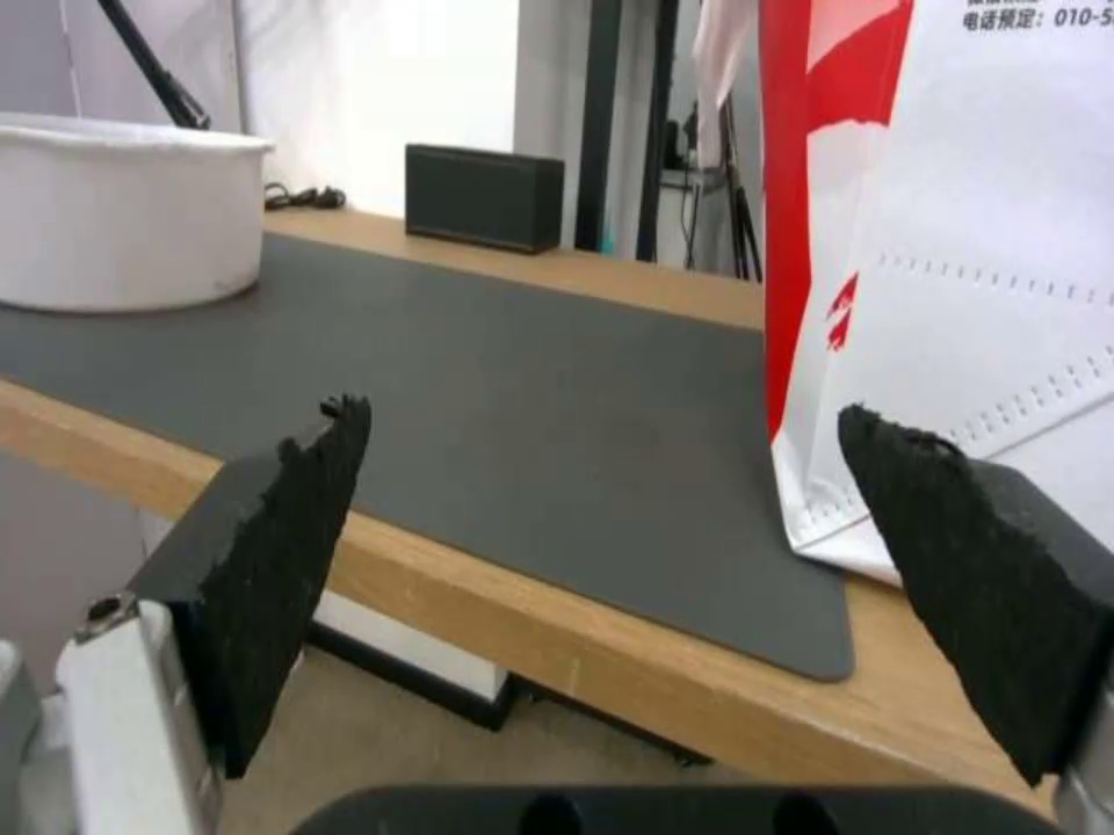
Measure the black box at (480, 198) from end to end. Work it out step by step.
Actual size ≈ 22.5 cm
Edges: (406, 191), (562, 207)
Size in the image = sqrt((562 - 406)^2 + (207 - 191)^2) = 157 px
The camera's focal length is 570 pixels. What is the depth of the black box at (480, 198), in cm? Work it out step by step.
Depth = focal length * actual size / size in the image = 570 * 22.5 / 157 = 81.7 cm
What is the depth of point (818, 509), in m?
0.249
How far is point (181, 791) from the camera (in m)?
0.057
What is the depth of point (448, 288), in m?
0.602
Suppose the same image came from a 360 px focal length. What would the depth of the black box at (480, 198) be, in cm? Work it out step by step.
Depth = focal length * actual size / size in the image = 360 * 22.5 / 157 = 51.6 cm
